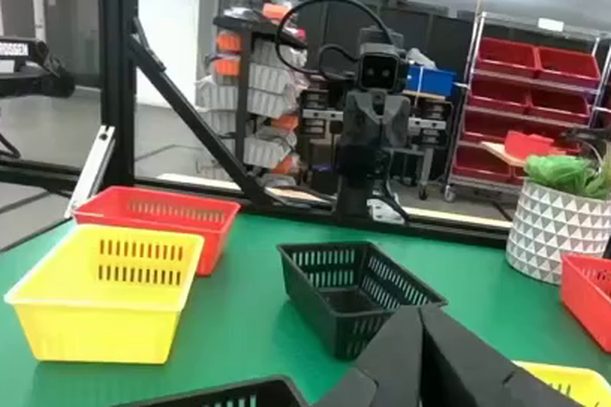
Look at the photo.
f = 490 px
Question: Estimate the left/right move needed to align the gripper with the black basket seen at 348,285. Report lengths in centimetres.
Answer: left by 3.3 centimetres

Question: What forward advance puts the fingertips level with the black basket seen at 348,285? Report lengths in centimetres.
Answer: around 38.4 centimetres

